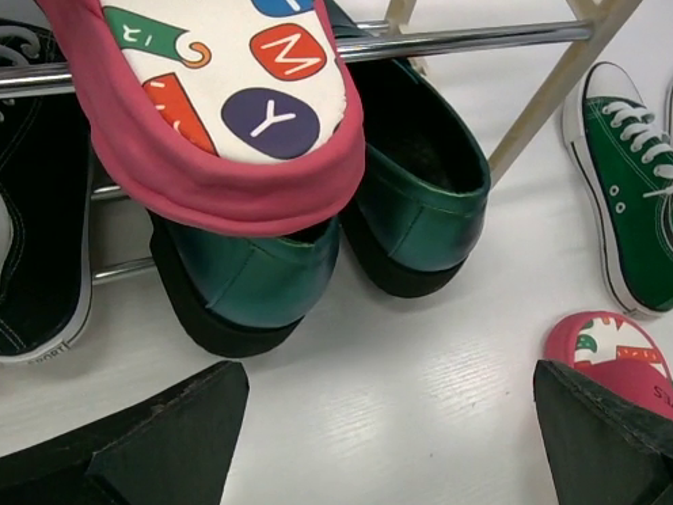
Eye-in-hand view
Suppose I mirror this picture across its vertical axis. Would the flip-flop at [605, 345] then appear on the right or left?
left
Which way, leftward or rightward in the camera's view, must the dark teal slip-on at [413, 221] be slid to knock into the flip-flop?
rightward
